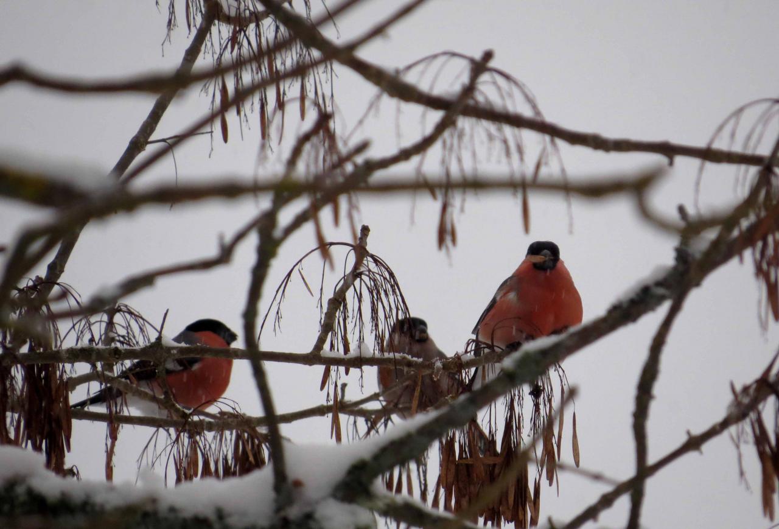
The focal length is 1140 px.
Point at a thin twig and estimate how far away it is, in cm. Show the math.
Position in the image: (342, 291)
Edges: (316, 353), (369, 227)
Size in pixels = √((369 - 316)² + (353 - 227)²) = 137 px
True size ≈ 11.0 cm
Distance = focal length · true size / size in pixels = 1140 · 11.0 / 137 = 91.5 cm
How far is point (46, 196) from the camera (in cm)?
51.5
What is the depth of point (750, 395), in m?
0.644
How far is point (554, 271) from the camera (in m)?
1.294
